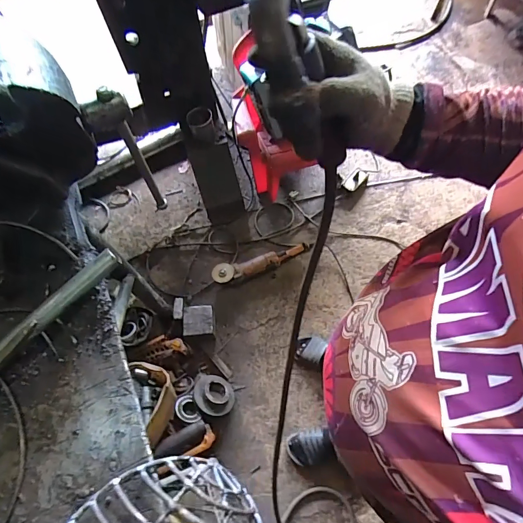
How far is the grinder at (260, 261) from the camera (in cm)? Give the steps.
Opposite edges: (211, 273), (308, 249)
Real size ≈ 37.9 cm
Apparent size = sqrt((308 - 211)^2 + (273 - 249)^2) = 100 px
Focal length ≈ 370 px
Distance = focal length * real size / apparent size = 370 * 37.9 / 100 = 140.2 cm
